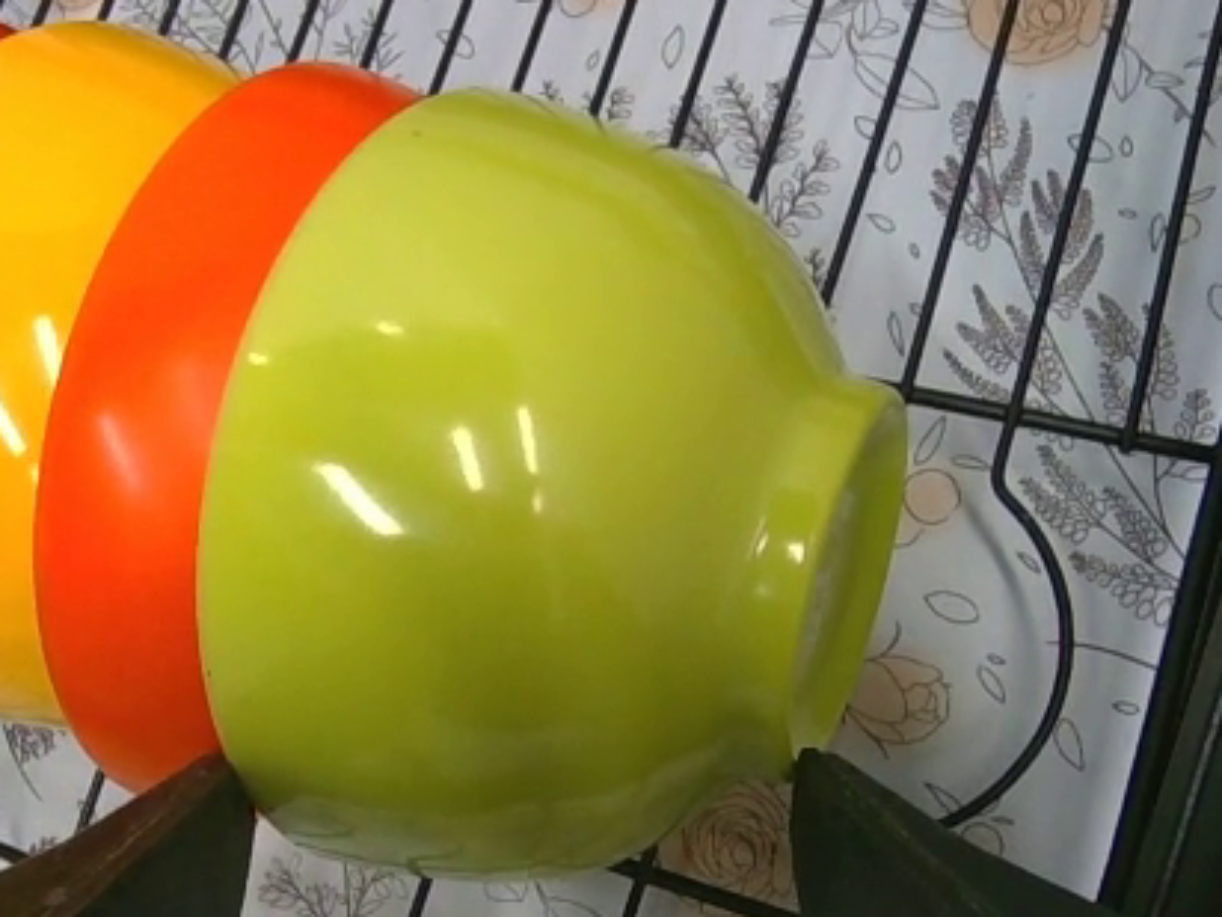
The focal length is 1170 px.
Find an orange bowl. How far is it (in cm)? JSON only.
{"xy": [197, 238], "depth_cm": 12.4}
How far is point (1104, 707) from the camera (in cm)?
20.0
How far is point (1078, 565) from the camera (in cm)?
20.6
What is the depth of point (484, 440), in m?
0.111
